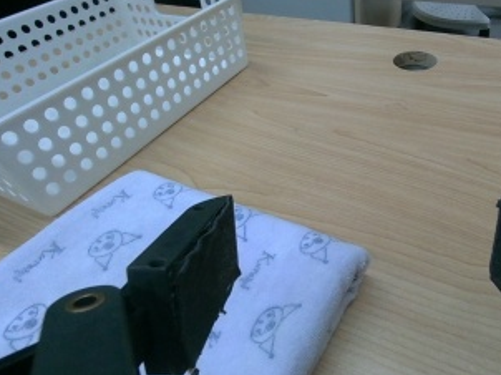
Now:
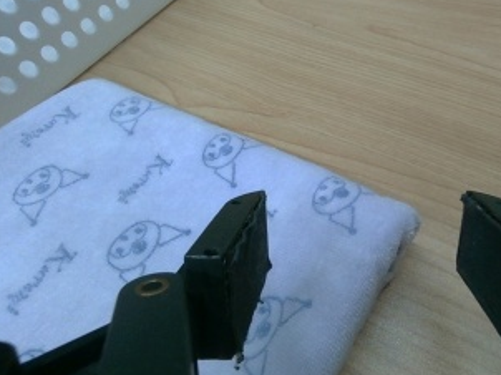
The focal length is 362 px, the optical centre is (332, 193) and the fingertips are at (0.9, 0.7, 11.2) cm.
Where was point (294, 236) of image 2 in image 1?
[288, 268]
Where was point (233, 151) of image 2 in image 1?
[243, 218]
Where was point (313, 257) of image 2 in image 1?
[301, 279]
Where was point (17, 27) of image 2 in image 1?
[85, 136]
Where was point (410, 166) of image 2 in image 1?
[366, 226]
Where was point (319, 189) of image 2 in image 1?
[303, 239]
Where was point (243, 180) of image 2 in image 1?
[251, 236]
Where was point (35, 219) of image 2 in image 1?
[106, 266]
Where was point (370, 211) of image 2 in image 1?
[336, 250]
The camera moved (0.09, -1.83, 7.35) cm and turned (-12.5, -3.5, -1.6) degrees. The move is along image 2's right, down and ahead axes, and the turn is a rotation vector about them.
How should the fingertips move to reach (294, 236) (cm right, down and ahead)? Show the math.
In image 1: (288, 268)
Lens distortion: small
Without the rotation = (288, 268) rotated by (12.5, 3.5, 1.6) degrees = (310, 187)
Shift in y = 187 - 236 = -49 px
Pixels from centre = 187 - 193 = -6 px
Depth = (focal length * move down - pixels from centre * move ahead) / shift = (362 * (-1.83) - (-6) * 7.35) / (-49) = (-662.46 - (-44.1)) / (-49) = -618.36 / (-49) = 12.6 cm
Right of the camera = (x - centre x) * depth / focal length = (294 - 332) * 12.6 / 362 = -1.3 cm
Down from the camera = (y - centre y) * depth / focal length = (236 - 193) * 12.6 / 362 = 1.5 cm
Offset = (right, down, depth) - fingertips = (-1.3, 1.5, 12.6) - (0.9, 0.7, 11.2) = (-2.2, 0.8, 1.4) cm
Between the fingers? maybe
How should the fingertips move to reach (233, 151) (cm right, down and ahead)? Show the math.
In image 1: (243, 218)
Lens distortion: small
Without the rotation = (243, 218) rotated by (12.5, 3.5, 1.6) degrees = (266, 137)
Shift in x = 266 - 233 = 33 px
Pixels from centre = 266 - 332 = -66 px
Depth = (focal length * move right - pixels from centre * move ahead) / shift = (362 * 0.09 - (-66) * 7.35) / 33 = (32.58 - (-485.1)) / 33 = 517.68 / 33 = 15.7 cm
Right of the camera = (x - centre x) * depth / focal length = (233 - 332) * 15.7 / 362 = -4.3 cm
Down from the camera = (y - centre y) * depth / focal length = (151 - 193) * 15.7 / 362 = -1.8 cm
Offset = (right, down, depth) - fingertips = (-4.3, -1.8, 15.7) - (0.9, 0.7, 11.2) = (-5.2, -2.5, 4.5) cm
Between the fingers? no
